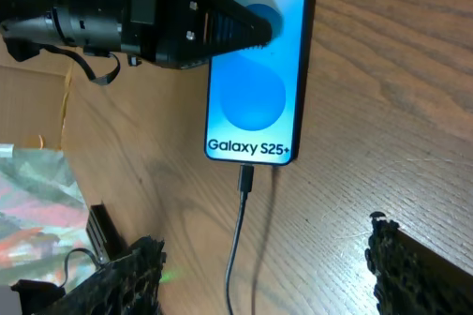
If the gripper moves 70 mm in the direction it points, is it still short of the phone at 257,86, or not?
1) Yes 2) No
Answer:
1
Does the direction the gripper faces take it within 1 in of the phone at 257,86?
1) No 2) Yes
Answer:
2
